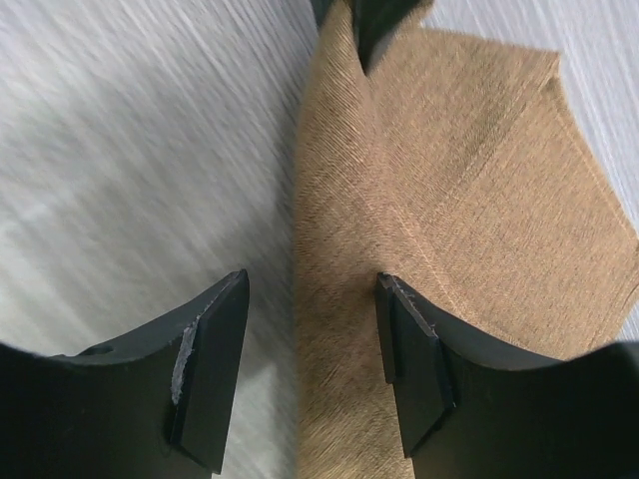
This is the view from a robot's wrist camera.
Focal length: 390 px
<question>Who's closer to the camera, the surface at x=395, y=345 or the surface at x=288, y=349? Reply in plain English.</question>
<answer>the surface at x=395, y=345</answer>
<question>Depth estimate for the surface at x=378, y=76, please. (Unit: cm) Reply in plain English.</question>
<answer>The depth is 17.8 cm.</answer>
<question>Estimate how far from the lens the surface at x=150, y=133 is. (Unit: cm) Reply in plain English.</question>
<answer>Maybe 13.8 cm.</answer>
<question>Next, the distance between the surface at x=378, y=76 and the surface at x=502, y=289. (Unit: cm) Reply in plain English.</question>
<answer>Best guess: 13.5 cm.</answer>
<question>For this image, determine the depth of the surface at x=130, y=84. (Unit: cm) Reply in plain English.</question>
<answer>13.5 cm.</answer>
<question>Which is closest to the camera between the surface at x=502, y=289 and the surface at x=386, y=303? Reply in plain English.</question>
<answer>The closer one is the surface at x=386, y=303.</answer>
